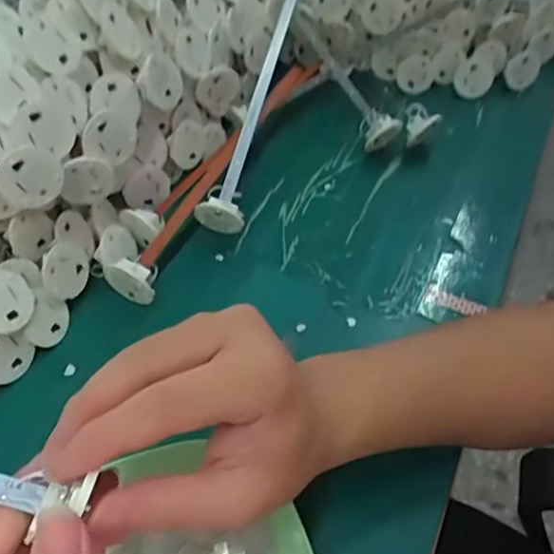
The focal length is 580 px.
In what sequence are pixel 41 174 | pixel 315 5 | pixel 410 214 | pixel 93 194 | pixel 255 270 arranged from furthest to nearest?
pixel 315 5 → pixel 410 214 → pixel 255 270 → pixel 93 194 → pixel 41 174

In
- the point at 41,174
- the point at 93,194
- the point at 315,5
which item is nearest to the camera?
the point at 41,174

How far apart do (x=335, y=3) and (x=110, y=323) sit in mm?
392

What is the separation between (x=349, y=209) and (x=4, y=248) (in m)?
0.272

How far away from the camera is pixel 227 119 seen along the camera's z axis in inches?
21.80

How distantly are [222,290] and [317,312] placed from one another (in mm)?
71

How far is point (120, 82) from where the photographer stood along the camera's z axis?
0.410 meters

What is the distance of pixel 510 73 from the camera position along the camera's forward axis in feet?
2.021

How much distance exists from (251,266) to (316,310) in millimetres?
68

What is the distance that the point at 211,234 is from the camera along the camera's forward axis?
46.5 centimetres

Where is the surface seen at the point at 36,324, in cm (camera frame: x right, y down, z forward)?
(-15.9, 3.1, 38.0)

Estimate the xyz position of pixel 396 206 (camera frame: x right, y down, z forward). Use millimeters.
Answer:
(103, -60, 493)

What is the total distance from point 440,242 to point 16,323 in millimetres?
313

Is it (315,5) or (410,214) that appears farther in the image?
(315,5)

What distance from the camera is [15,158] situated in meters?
0.340

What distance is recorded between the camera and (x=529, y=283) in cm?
147.2

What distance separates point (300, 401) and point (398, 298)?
8.09 inches

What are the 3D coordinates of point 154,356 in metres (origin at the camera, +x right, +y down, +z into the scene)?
(-0.046, 0.030, 0.218)

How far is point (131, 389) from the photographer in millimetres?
211

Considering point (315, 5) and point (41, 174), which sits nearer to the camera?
point (41, 174)

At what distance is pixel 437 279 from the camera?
16.91 inches

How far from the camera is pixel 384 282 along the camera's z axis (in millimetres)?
430
